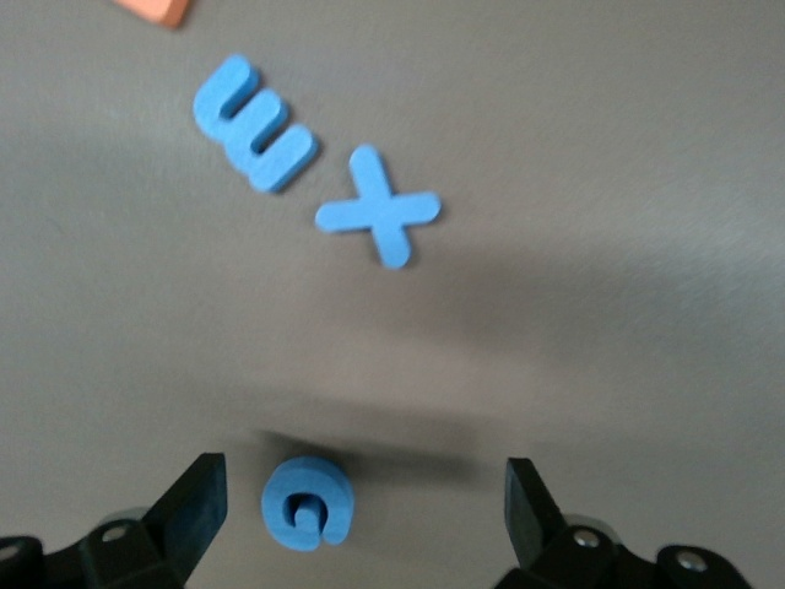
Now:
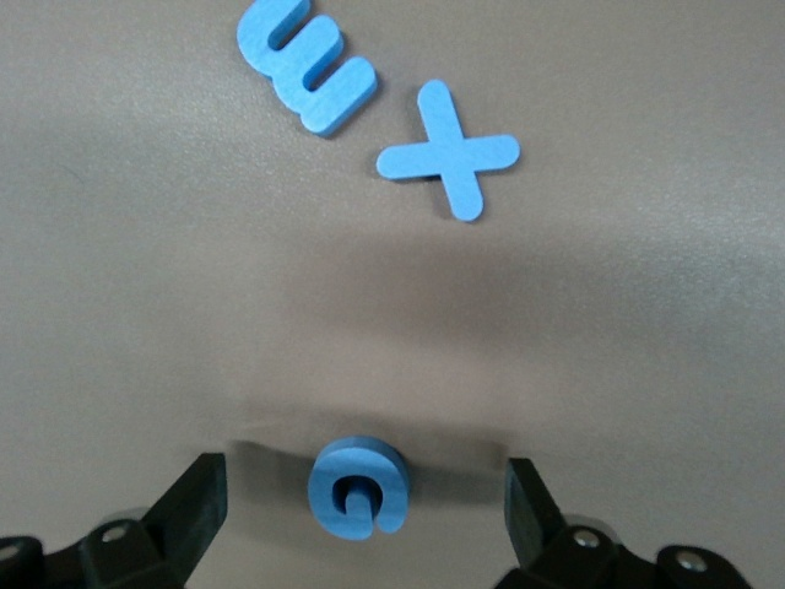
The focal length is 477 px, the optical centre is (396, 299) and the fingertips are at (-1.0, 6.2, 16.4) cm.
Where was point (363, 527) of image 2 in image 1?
[311, 539]
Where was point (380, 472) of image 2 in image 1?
[325, 490]
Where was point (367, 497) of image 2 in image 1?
[314, 512]
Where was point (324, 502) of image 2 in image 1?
[275, 516]
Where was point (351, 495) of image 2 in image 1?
[300, 509]
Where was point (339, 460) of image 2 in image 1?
[288, 478]
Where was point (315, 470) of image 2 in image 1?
[268, 486]
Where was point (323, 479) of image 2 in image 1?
[274, 495]
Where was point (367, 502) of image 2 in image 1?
[314, 516]
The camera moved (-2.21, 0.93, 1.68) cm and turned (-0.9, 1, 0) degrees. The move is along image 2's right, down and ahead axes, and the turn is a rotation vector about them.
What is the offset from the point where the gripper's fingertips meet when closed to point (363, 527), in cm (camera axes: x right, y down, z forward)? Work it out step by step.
In image 1: (311, 539)
Lens distortion: small
Without the rotation = (311, 539) rotated by (0.9, -1, 0) degrees = (303, 530)
Disparity in x = 303 − 363 = -60 px
Pixels from centre = 303 − 396 = -93 px
Depth = (focal length × move right − pixels from centre × move ahead) / disparity = (477 × (-2.21) − (-93) × 1.68) / (-60) = (-1054.17 − (-156.24)) / (-60) = -897.93 / (-60) = 15.0 cm
Right of the camera = (x − centre x) × depth / focal length = (363 − 396) × 15.0 / 477 = -1.0 cm
Down from the camera = (y − centre y) × depth / focal length = (527 − 299) × 15.0 / 477 = 7.2 cm
From the fingertips = (right, down, depth) − fingertips = (-1.0, 7.2, 15.0) − (-1.0, 6.2, 16.4) = (0.0, 1.0, -1.4) cm
Would closing now pinch that exact spot? yes
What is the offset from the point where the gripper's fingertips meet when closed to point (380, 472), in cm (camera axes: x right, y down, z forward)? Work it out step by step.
In image 1: (325, 490)
Lens distortion: small
Without the rotation = (325, 490) rotated by (0.9, -1, 0) degrees = (317, 482)
Disparity in x = 317 − 380 = -63 px
Pixels from centre = 317 − 396 = -79 px
Depth = (focal length × move right − pixels from centre × move ahead) / disparity = (477 × (-2.21) − (-79) × 1.68) / (-63) = (-1054.17 − (-132.72)) / (-63) = -921.45 / (-63) = 14.6 cm
Right of the camera = (x − centre x) × depth / focal length = (380 − 396) × 14.6 / 477 = -0.5 cm
Down from the camera = (y − centre y) × depth / focal length = (472 − 299) × 14.6 / 477 = 5.3 cm
From the fingertips = (right, down, depth) − fingertips = (-0.5, 5.3, 14.6) − (-1.0, 6.2, 16.4) = (0.5, -0.9, -1.8) cm
Would closing now pinch that exact spot? maybe
